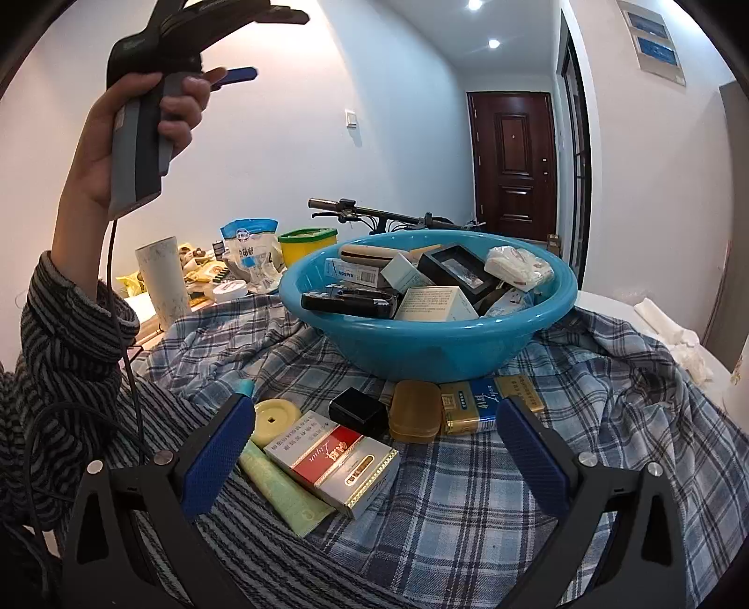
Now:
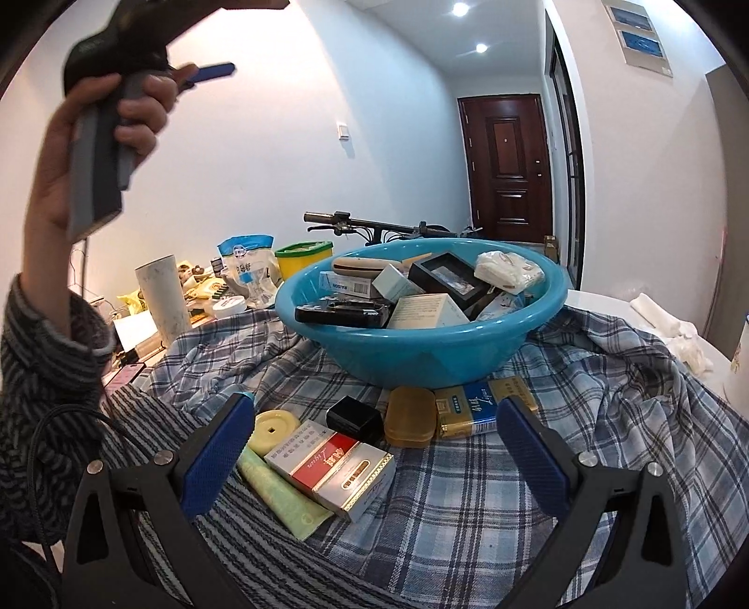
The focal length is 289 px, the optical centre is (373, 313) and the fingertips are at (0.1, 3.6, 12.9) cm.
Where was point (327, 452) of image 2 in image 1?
[329, 446]
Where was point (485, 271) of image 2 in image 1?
[496, 266]
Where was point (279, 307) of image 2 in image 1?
[283, 293]
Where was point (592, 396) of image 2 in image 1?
[597, 398]
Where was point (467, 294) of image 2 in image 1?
[477, 289]
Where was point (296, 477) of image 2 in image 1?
[297, 471]
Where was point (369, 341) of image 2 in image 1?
[376, 331]
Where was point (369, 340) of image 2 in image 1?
[376, 331]
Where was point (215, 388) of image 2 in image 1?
[214, 374]
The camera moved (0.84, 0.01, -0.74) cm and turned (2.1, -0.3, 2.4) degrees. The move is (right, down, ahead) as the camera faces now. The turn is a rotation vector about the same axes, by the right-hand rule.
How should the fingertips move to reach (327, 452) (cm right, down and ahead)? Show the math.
Same point in image 1: (329, 446)
Lens distortion: small
Without the rotation = (329, 446) rotated by (-2.1, 0.3, -2.4) degrees = (336, 461)
Parallax in x = 336 − 327 = 9 px, too small to triangulate
Estimated depth ≈ 19.7 cm
Right of the camera ≈ -3.5 cm
Down from the camera ≈ 10.5 cm
From the fingertips = (right, down, depth) − fingertips = (-3.5, 10.5, 19.7) − (0.1, 3.6, 12.9) = (-3.6, 6.9, 6.8) cm
Between the fingers? no
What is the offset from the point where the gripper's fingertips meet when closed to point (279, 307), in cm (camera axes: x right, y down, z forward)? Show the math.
Same point in image 1: (283, 293)
Lens distortion: small
Without the rotation = (283, 293) rotated by (-2.1, 0.3, -2.4) degrees = (284, 307)
Parallax in x = 284 − 279 = 5 px, too small to triangulate
Estimated depth ≈ 28.6 cm
Right of the camera ≈ -9.7 cm
Down from the camera ≈ -0.6 cm
From the fingertips = (right, down, depth) − fingertips = (-9.7, -0.6, 28.6) − (0.1, 3.6, 12.9) = (-9.8, -4.2, 15.7) cm
Between the fingers? no
